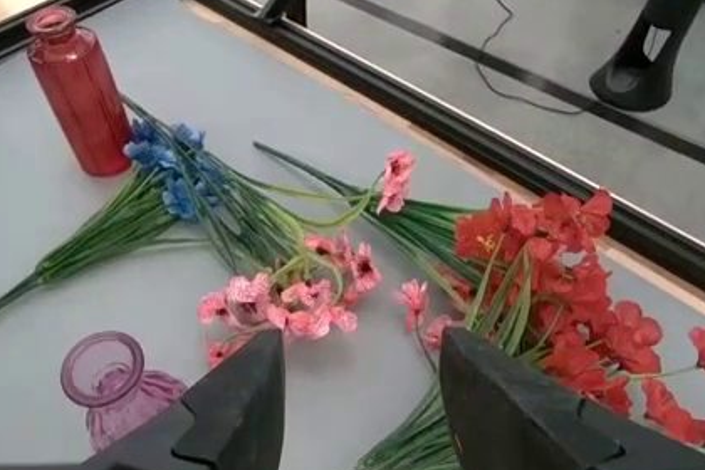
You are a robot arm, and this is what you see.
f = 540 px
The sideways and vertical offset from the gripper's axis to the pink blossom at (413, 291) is 5.7 cm to the right and 9.1 cm down.
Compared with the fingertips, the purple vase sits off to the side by 9.8 cm to the left.
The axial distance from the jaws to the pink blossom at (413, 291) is 24.1 cm.
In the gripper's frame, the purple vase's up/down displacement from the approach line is 8.9 cm down.
